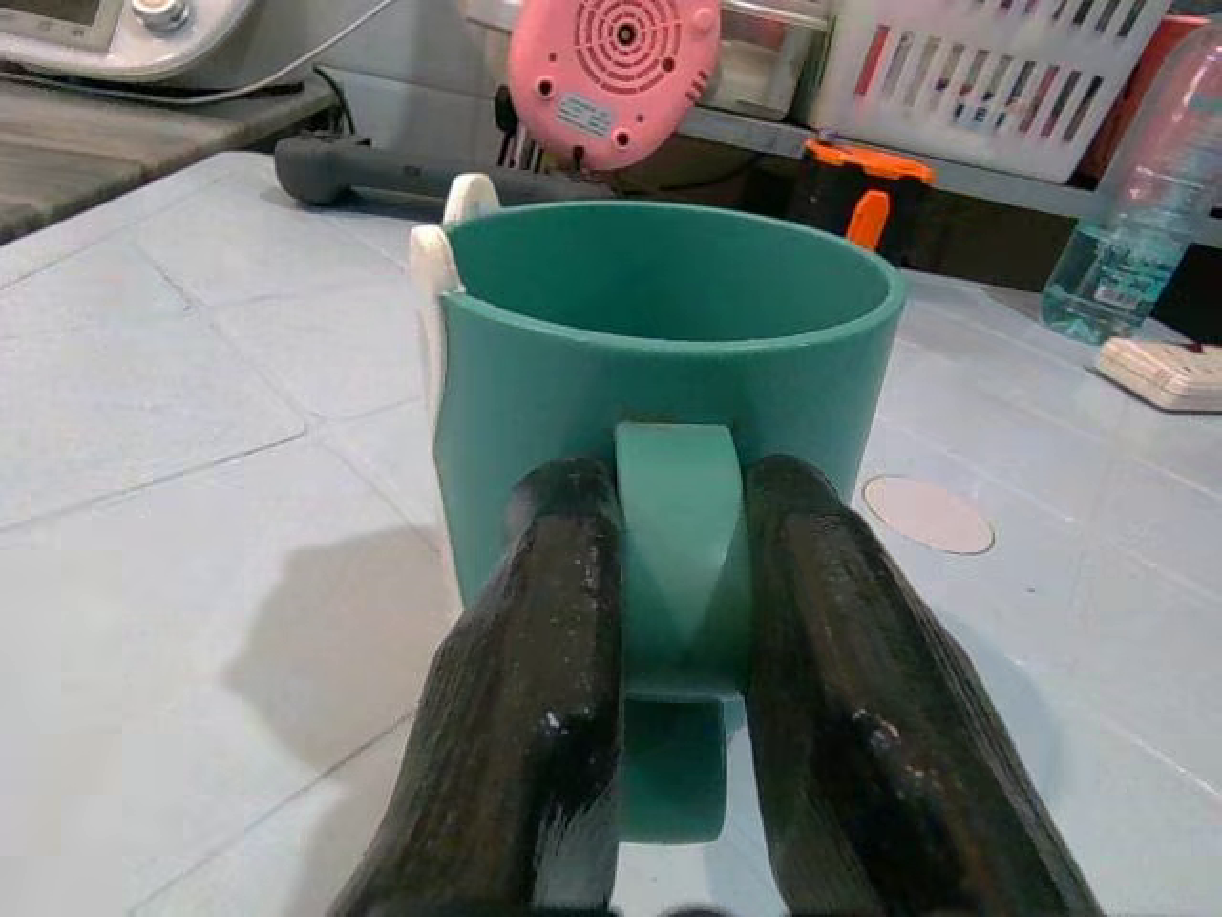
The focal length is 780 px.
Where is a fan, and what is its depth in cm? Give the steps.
Location: (608, 75)
Edges: (510, 85), (705, 85)
Size in the image = 705 - 510 = 195 px
True size ≈ 13.1 cm
Depth = focal length * true size / size in the image = 780 * 13.1 / 195 = 52.4 cm
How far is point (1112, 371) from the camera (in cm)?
47.0
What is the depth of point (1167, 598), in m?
0.261
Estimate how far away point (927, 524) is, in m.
0.273
